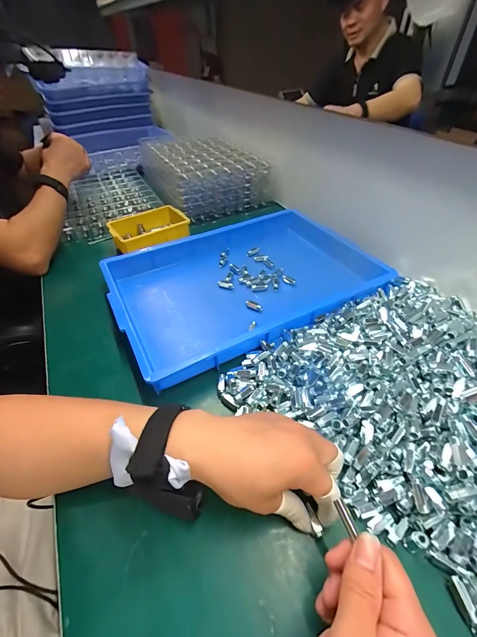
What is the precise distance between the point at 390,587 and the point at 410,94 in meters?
1.296

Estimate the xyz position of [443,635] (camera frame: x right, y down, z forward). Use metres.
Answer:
(0.159, 0.245, 0.227)

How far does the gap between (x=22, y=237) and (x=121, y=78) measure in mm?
886

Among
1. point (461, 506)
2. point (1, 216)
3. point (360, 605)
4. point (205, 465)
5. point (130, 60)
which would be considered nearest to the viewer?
point (360, 605)

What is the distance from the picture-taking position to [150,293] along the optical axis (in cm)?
52.0

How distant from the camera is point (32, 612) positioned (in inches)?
13.31

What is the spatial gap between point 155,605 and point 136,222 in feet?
1.980

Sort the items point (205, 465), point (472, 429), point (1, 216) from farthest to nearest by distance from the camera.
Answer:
point (1, 216)
point (472, 429)
point (205, 465)

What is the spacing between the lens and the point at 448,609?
0.235m

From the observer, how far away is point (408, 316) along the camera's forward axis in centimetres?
39.8

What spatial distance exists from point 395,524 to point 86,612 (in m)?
0.270

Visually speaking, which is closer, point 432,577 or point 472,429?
point 432,577

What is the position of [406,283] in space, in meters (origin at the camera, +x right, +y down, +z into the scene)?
(0.278, -0.058, 0.487)

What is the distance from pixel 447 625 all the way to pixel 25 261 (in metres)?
0.708

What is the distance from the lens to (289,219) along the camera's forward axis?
64.0cm

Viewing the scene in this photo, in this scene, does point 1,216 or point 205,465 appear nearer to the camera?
point 205,465

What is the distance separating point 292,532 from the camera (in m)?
0.273

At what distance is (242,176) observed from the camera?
27.23 inches

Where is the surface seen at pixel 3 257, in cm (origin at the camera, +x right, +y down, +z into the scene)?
(-41.4, -10.6, 51.7)

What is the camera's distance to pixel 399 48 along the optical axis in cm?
109.8

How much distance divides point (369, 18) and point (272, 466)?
1.585 meters

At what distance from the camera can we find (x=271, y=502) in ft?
0.785

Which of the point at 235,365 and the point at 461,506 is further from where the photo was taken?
the point at 235,365
